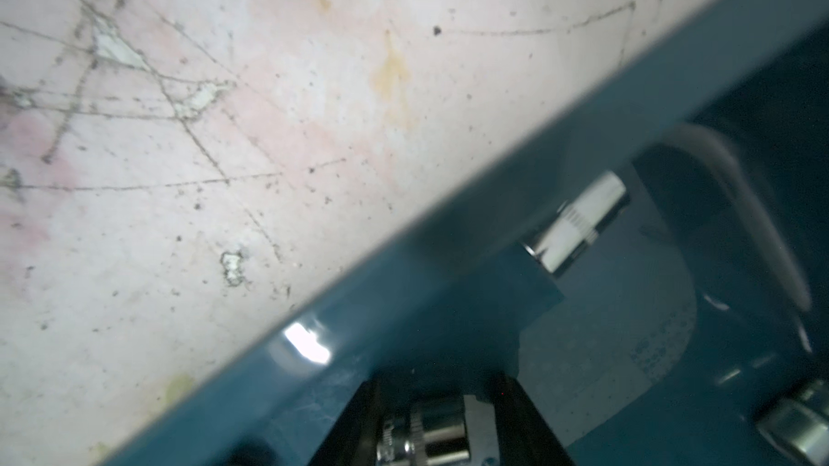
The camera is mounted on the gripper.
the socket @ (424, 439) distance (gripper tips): 1 centimeter
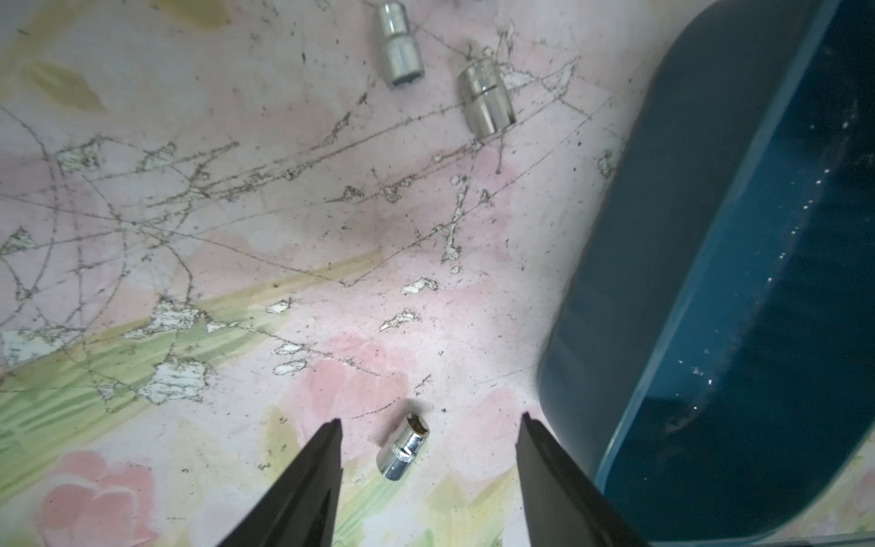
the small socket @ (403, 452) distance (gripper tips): 8 centimeters
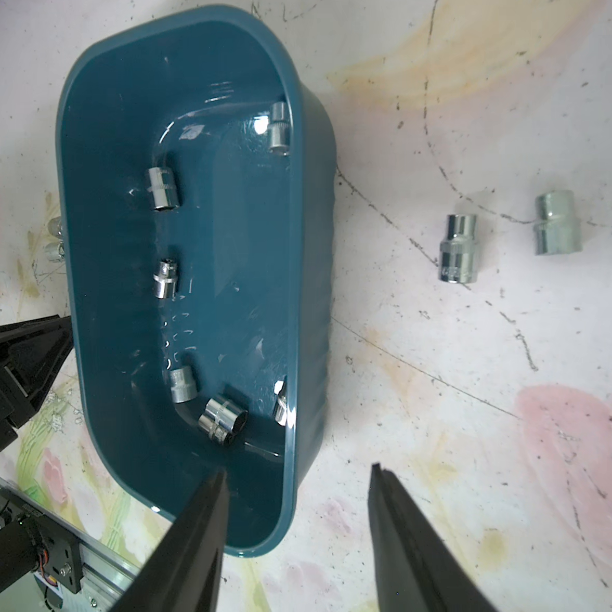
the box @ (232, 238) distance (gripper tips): 17 centimeters
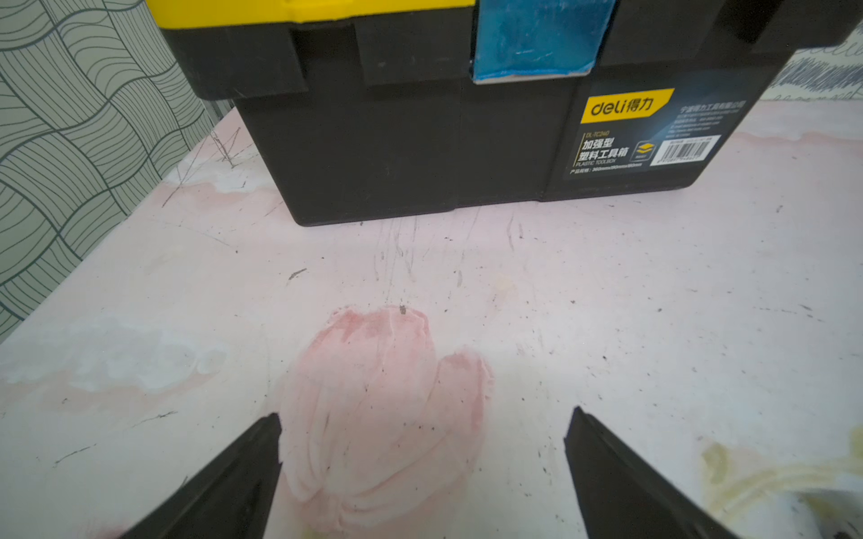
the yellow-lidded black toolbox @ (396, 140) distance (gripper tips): 16 centimeters
